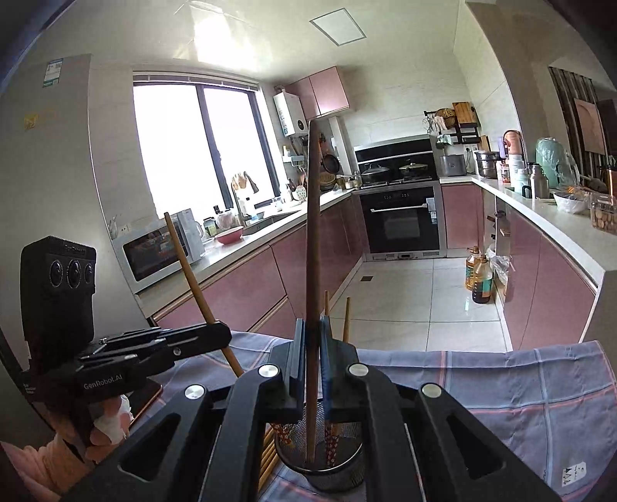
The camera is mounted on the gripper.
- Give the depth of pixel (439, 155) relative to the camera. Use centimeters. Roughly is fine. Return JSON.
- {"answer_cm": 213}
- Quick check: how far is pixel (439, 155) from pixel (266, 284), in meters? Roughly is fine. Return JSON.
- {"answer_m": 2.32}
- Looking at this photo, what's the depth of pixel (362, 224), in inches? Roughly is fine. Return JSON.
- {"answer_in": 95}
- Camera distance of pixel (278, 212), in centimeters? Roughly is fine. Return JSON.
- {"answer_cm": 200}
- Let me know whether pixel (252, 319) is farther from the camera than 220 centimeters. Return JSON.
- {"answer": false}
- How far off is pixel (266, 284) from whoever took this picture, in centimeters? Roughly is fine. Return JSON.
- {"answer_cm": 121}
